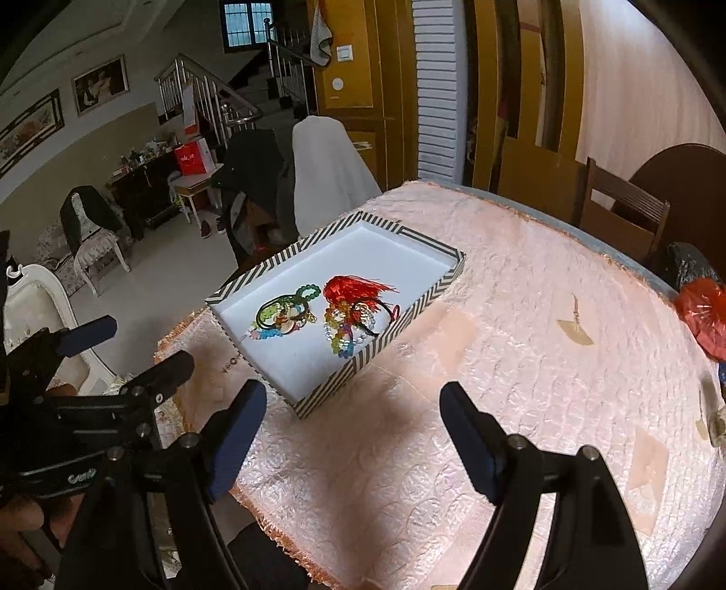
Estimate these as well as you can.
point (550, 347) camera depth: 0.30 meters
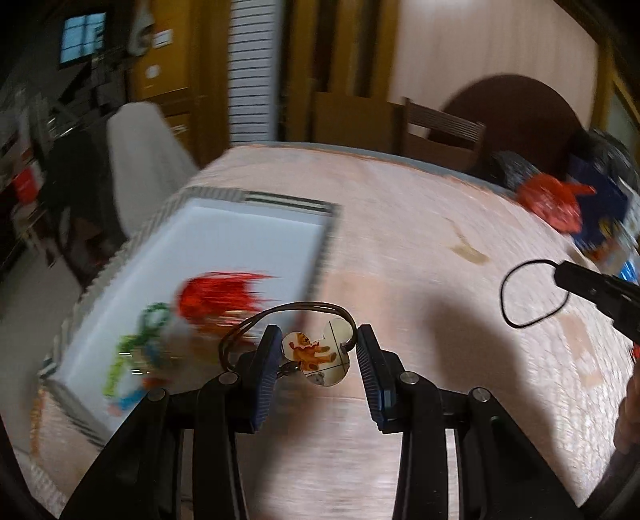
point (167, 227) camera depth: 0.28 meters
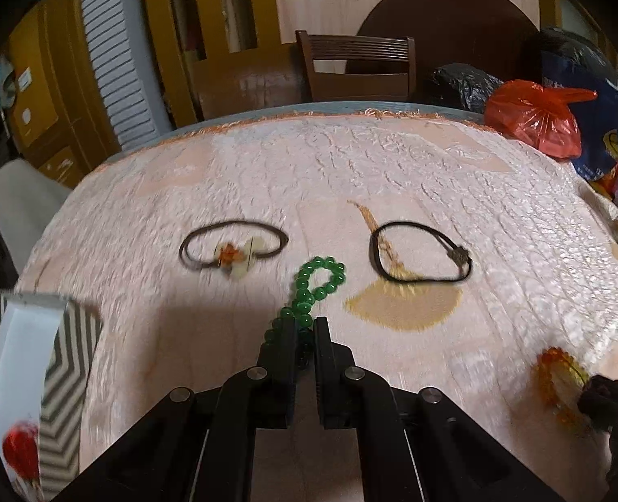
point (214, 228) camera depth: 0.18 meters
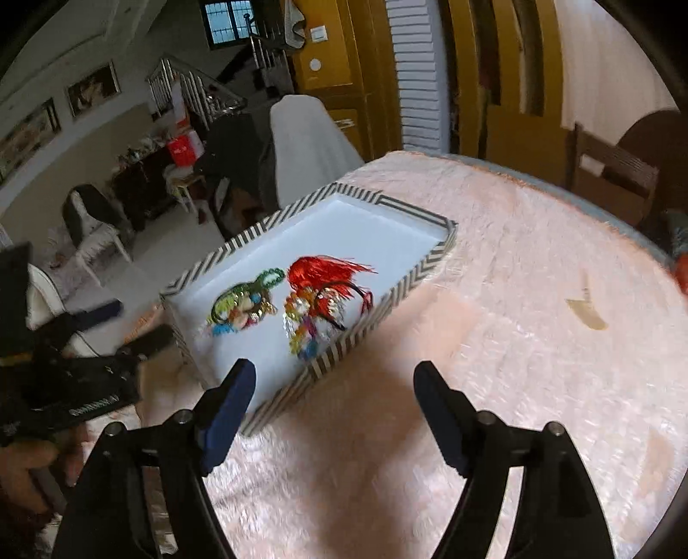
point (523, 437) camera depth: 0.06 meters
